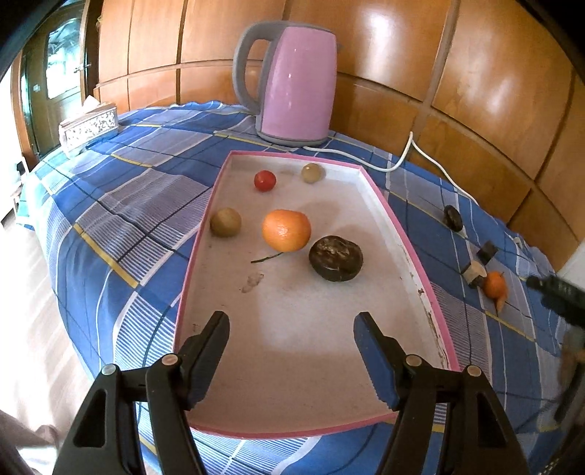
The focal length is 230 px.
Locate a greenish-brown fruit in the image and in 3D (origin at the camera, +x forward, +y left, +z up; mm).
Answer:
(226,222), at (194, 58, 29)

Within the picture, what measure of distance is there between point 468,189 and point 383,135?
0.272 m

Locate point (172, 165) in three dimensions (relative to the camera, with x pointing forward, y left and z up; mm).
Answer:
(296, 184, 139)

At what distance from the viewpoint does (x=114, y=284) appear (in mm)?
153

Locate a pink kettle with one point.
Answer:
(298, 84)

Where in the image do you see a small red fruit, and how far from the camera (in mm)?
(265, 180), 250 mm

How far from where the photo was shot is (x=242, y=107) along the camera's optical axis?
0.537 meters

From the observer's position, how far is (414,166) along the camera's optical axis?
0.441m

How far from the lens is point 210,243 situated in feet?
0.636

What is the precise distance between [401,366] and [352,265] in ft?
0.371

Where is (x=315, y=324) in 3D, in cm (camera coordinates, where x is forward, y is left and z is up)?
(16.1, -1.9, -5.2)

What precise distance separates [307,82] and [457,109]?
0.361 m

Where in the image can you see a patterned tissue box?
(90, 128)

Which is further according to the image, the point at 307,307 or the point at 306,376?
the point at 307,307

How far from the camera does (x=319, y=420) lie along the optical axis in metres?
0.114

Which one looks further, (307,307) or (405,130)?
(405,130)

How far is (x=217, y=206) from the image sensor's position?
220mm

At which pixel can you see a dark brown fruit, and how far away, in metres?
(335, 258), 0.177 metres

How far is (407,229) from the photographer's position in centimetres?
27.3

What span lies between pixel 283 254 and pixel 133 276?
0.454 feet

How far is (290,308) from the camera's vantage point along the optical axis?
16.7cm

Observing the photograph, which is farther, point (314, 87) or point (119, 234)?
point (314, 87)
